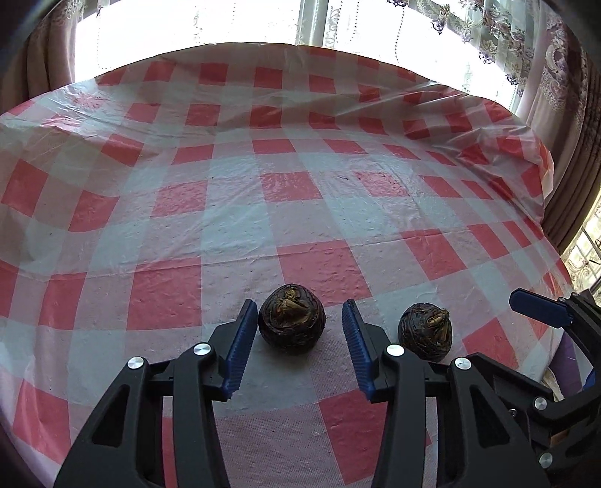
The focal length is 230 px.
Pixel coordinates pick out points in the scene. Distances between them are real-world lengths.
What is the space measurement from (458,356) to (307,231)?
0.154 metres

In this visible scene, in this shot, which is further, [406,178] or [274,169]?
[406,178]

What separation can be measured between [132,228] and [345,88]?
474mm

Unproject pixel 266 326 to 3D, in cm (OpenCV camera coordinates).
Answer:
(-1.9, 4.0, 11.5)

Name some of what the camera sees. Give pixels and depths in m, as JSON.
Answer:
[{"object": "red-and-white checked tablecloth", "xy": [300, 210], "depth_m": 0.207}]

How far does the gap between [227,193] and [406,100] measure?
47.1 centimetres

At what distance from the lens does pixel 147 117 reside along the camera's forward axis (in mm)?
273

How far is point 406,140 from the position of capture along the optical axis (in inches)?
16.52

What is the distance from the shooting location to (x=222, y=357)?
0.074m

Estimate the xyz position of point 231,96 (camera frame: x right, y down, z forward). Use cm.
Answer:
(-12.9, -28.2, 34.4)

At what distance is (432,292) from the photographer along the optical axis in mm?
159

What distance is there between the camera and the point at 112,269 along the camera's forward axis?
0.458 ft

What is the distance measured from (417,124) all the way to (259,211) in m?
0.454

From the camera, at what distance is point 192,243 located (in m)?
0.168

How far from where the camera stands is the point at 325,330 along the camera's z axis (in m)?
0.134

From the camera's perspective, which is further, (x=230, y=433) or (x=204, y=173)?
(x=204, y=173)

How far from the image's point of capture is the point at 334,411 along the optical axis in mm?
100

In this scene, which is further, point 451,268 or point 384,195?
point 384,195
